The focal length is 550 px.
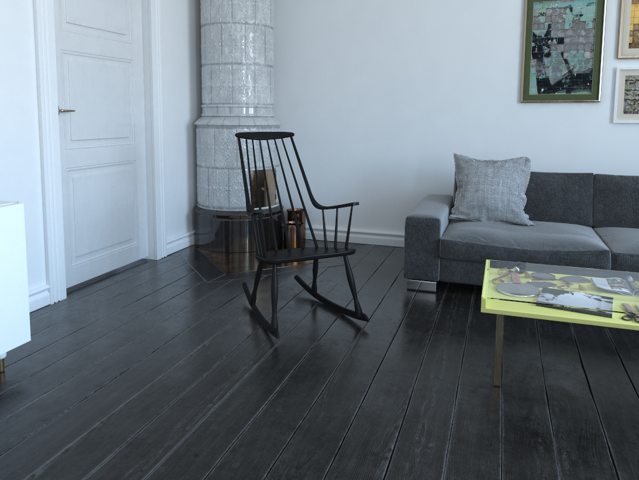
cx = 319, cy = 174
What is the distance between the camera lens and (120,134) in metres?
3.85

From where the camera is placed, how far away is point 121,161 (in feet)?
12.7

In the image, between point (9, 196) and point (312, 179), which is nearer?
point (9, 196)

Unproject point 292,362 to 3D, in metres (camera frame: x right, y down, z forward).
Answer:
(-0.12, 0.85, 2.48)

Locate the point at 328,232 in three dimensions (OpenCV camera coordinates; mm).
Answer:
(80, 516, 4863)

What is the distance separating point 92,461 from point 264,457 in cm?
55

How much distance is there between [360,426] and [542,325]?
1435 millimetres

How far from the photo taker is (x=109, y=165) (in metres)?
3.76

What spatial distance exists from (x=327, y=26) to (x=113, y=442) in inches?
143

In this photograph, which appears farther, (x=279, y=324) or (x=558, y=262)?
(x=558, y=262)

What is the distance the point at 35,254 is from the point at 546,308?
269 cm

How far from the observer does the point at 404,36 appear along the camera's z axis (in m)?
4.49

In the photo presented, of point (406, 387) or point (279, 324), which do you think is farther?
point (279, 324)

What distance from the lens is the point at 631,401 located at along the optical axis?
2.17 metres

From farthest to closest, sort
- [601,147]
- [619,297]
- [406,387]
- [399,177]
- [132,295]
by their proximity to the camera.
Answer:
[619,297], [399,177], [601,147], [132,295], [406,387]

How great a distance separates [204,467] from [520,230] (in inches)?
98.5

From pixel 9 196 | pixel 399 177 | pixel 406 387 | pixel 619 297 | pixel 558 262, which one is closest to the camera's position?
pixel 406 387

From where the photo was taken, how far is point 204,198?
14.8ft

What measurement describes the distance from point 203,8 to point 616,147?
11.0 ft

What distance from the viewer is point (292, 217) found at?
4.75 m

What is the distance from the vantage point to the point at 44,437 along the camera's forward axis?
1.91 meters

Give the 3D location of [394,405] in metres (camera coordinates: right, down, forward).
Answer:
(0.29, 0.89, 2.13)

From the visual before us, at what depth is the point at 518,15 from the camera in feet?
13.8
